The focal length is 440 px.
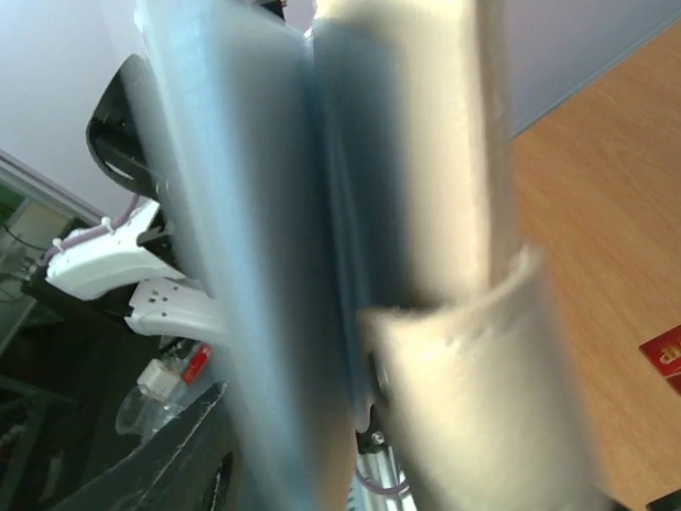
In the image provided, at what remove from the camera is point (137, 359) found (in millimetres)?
3086

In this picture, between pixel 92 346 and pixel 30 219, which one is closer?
pixel 30 219

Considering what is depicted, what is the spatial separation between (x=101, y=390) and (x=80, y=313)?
10.541ft

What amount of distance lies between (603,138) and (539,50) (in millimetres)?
187

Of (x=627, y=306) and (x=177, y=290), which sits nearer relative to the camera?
(x=627, y=306)

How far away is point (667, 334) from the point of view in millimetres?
401

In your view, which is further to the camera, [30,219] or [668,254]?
[30,219]

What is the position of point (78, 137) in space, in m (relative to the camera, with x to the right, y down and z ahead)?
(-0.388, -0.175, 0.630)

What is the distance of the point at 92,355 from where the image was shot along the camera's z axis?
3629 mm

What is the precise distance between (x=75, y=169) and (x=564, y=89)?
78.8cm

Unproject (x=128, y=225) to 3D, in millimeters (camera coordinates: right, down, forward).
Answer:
(-181, -26, 367)

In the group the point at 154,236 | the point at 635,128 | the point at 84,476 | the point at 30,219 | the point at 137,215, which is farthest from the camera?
the point at 84,476

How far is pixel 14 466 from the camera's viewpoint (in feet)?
9.64

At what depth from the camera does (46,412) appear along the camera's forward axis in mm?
3330

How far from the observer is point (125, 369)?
3108mm

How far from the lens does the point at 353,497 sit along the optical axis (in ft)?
1.69

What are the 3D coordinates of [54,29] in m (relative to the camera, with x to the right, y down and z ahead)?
(-0.365, -0.289, 0.539)

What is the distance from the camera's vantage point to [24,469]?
294.1cm

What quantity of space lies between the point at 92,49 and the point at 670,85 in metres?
0.74

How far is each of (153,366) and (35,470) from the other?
301.2 centimetres

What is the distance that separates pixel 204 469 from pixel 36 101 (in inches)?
27.55

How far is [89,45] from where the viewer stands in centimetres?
55.6

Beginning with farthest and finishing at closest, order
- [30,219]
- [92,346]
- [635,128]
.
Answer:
1. [92,346]
2. [30,219]
3. [635,128]
